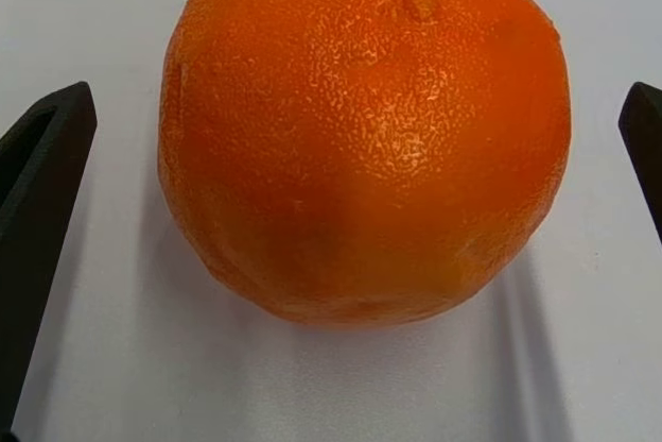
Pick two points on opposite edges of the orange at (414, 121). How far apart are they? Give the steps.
Physical span ~ 6.9 cm
Edges: (159, 121), (570, 121)
Span in the image = 570 - 159 = 411 px
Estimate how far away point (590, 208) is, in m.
0.175
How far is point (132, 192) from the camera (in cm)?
16.4
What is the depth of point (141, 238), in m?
0.158
